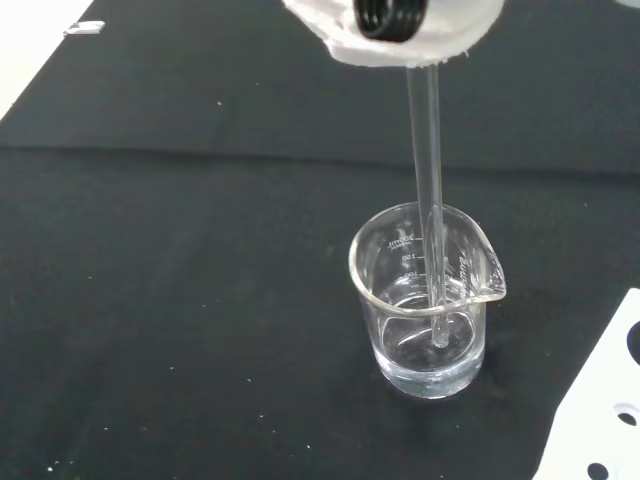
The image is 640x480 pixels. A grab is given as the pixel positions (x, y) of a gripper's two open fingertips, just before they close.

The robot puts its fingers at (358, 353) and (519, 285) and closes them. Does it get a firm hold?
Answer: Yes

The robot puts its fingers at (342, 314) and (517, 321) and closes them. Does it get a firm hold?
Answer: Yes

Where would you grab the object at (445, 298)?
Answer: [[340, 290], [513, 279]]

